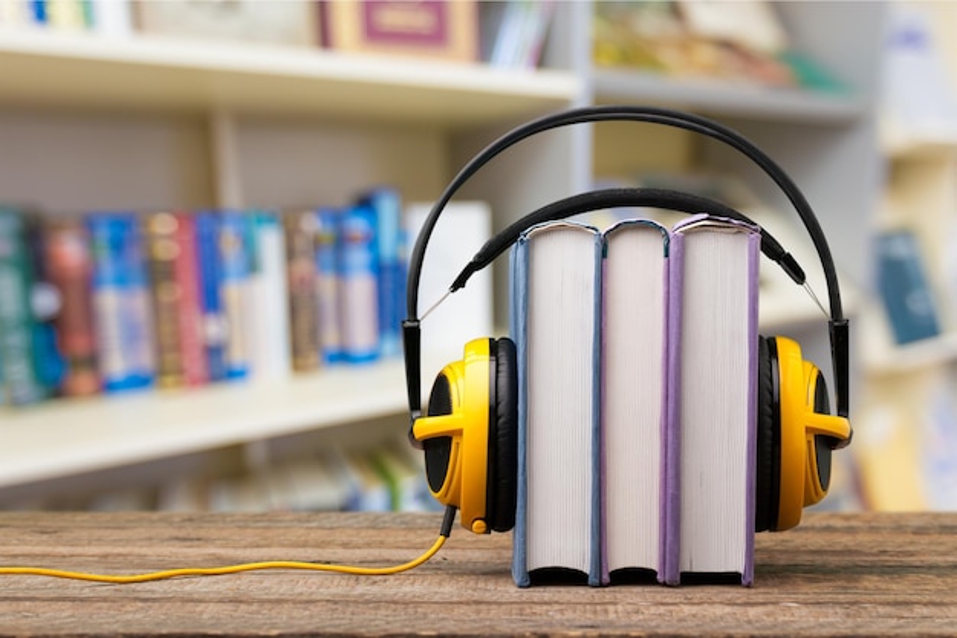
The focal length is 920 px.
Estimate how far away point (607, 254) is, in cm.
41.8
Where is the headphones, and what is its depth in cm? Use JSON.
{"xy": [491, 363], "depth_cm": 43.3}
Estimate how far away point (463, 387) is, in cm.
42.8
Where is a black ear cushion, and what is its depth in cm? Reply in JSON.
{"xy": [503, 436], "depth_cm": 42.4}
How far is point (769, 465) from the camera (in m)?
0.424
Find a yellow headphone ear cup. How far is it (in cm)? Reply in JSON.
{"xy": [766, 439], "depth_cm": 42.3}
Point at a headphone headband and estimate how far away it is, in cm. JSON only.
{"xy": [635, 118], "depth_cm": 43.5}
